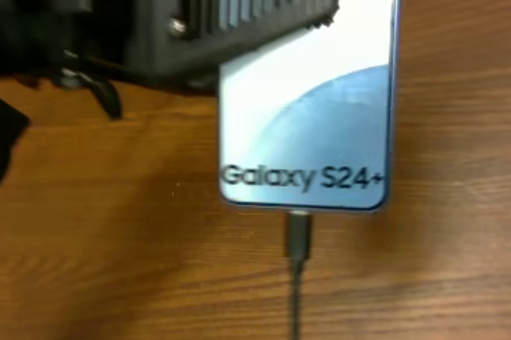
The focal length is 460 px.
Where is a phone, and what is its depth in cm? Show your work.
Location: (308, 88)
Edges: (219, 83), (394, 92)
Size in the image = √((394 - 219)² + (92 - 83)²) = 175 px
Actual size ≈ 7.2 cm
Depth = focal length × actual size / size in the image = 460 × 7.2 / 175 = 18.9 cm
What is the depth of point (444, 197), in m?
0.358
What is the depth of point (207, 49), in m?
0.177
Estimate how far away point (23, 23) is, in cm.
21.1
